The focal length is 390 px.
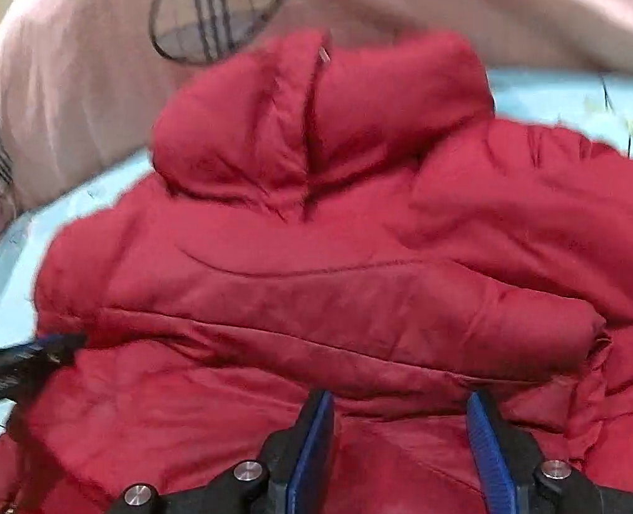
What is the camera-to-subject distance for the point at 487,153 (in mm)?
200

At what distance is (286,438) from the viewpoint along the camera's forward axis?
88 mm

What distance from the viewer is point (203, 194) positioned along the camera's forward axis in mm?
275

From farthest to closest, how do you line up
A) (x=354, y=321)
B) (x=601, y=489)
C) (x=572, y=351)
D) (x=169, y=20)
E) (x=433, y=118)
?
(x=169, y=20)
(x=433, y=118)
(x=354, y=321)
(x=572, y=351)
(x=601, y=489)

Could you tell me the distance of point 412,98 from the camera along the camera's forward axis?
212 mm

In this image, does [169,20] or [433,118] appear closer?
[433,118]

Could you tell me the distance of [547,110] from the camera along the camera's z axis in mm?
224

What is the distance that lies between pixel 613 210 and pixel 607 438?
3.13 inches

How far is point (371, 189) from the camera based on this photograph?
0.748ft

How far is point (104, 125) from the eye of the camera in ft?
1.28

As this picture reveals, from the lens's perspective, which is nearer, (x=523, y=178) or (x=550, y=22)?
(x=523, y=178)

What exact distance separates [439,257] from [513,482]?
0.08m

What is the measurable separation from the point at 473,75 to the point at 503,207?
0.466 ft

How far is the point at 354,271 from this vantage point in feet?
0.40

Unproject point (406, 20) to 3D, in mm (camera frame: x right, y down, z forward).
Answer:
(60, -190, 259)

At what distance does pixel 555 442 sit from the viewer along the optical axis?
0.09m

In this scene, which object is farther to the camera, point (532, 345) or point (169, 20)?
point (169, 20)

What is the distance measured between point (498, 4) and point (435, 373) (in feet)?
0.90

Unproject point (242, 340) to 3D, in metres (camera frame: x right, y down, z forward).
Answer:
(-0.028, 0.030, 0.138)

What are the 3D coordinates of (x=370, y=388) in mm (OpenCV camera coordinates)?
(17, 43, 120)

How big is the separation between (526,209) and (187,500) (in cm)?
12.9

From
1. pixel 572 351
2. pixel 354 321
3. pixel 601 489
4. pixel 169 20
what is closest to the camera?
pixel 601 489

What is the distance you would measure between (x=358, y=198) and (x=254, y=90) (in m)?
0.11
